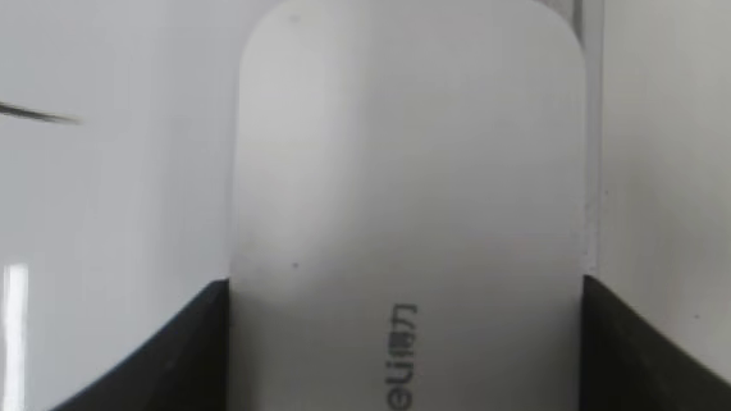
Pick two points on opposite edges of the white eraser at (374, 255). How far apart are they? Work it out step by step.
True size ≈ 5.8 cm
Opposite edges: (234, 252), (580, 260)
Size in pixels = √((580 - 234)² + (260 - 252)²) = 346 px
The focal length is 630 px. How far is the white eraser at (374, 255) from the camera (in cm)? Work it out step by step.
Distance = focal length × true size / size in pixels = 630 × 5.8 / 346 = 10.6 cm
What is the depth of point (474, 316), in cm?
10.3
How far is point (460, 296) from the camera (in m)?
0.103
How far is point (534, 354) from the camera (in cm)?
10.3
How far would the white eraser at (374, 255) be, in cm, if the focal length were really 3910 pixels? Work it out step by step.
Distance = focal length × true size / size in pixels = 3910 × 5.8 / 346 = 65.5 cm
